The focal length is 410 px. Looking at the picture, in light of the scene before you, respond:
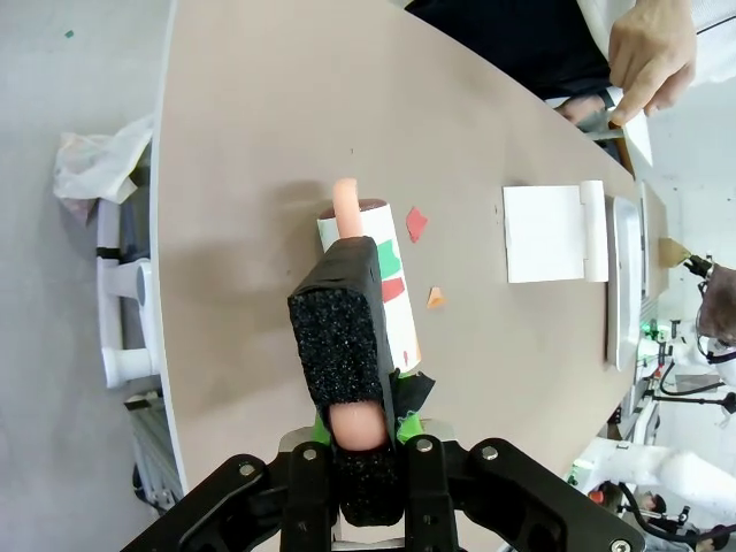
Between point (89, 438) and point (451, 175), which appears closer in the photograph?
point (451, 175)

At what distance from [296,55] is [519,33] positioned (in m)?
0.487

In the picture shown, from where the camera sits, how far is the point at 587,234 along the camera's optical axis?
1.306 ft

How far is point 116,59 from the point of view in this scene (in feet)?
2.650

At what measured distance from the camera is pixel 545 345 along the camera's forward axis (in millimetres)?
508

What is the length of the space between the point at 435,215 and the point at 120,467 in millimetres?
1023

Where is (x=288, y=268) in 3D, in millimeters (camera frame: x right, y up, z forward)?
(-51, 17, 237)

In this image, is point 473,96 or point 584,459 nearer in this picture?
point 473,96

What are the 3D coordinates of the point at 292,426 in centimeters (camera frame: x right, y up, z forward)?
(-5.1, -7.8, 24.1)

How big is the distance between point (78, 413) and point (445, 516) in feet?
3.478

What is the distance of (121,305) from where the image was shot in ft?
2.711

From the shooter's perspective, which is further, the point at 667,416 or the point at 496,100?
the point at 667,416

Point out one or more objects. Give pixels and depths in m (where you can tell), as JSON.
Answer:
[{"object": "table", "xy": [265, 138], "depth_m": 0.222}, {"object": "scraps", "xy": [416, 222], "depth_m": 0.317}, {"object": "roller", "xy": [385, 289]}]

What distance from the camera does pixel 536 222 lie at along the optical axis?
41.3 cm

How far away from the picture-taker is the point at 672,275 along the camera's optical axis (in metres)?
2.958

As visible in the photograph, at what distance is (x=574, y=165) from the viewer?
1.949 ft

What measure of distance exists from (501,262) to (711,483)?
35.85 inches

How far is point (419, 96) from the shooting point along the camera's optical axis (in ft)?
1.039
